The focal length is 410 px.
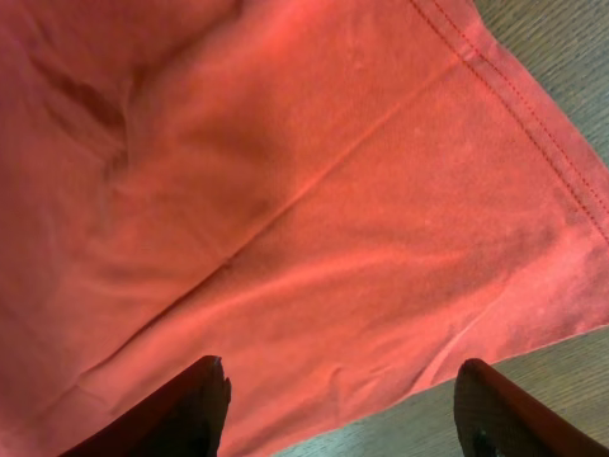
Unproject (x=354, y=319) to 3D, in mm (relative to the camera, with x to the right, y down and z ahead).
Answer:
(25, 45, 203)

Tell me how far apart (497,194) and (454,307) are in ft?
0.18

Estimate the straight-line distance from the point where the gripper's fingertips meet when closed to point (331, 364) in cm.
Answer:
12.9

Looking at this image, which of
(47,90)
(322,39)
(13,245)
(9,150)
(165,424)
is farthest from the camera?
(13,245)

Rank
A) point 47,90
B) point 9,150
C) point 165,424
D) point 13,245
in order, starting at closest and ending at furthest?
1. point 165,424
2. point 47,90
3. point 9,150
4. point 13,245

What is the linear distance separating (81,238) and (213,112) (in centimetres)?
11.9

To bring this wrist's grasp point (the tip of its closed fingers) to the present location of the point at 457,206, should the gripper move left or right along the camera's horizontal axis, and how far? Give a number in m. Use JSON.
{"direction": "right", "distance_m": 0.055}

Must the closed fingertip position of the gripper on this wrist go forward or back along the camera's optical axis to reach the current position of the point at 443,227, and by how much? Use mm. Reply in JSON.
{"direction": "forward", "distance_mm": 77}

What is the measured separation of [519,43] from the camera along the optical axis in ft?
0.48

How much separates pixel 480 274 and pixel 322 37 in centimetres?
11.8

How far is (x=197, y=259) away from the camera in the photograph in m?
0.22

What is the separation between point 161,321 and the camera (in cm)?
24.7

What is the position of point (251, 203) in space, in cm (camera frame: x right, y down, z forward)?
(-2.4, -1.2, 19.8)

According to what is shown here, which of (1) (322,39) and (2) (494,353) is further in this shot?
(2) (494,353)

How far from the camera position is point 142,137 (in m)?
0.20

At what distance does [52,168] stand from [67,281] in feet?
0.24

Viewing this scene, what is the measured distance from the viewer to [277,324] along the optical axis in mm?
220

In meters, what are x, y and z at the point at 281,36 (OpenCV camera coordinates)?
(-0.009, -0.076, 0.163)

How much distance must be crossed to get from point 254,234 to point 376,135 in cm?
7.7

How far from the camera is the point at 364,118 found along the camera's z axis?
16.7 cm

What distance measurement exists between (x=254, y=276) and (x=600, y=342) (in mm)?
168

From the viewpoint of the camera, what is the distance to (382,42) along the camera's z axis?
0.501 feet

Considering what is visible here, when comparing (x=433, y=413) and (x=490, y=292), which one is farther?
(x=433, y=413)

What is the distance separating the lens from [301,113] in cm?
17.5

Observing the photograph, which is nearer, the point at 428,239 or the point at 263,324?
the point at 428,239

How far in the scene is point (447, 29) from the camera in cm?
14.3

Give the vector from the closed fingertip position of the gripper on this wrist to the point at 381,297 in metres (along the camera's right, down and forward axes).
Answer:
(0.029, -0.002, 0.099)
